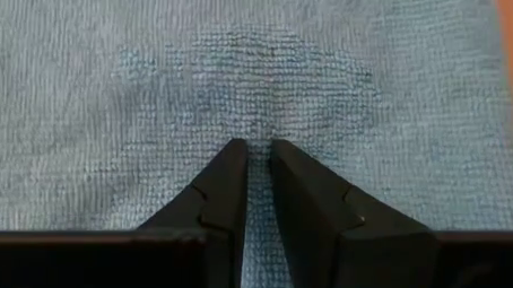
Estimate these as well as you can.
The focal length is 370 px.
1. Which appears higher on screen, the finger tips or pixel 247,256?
The finger tips.
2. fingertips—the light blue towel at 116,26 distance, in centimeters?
6.7 centimeters.
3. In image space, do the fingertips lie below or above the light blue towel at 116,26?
Below.
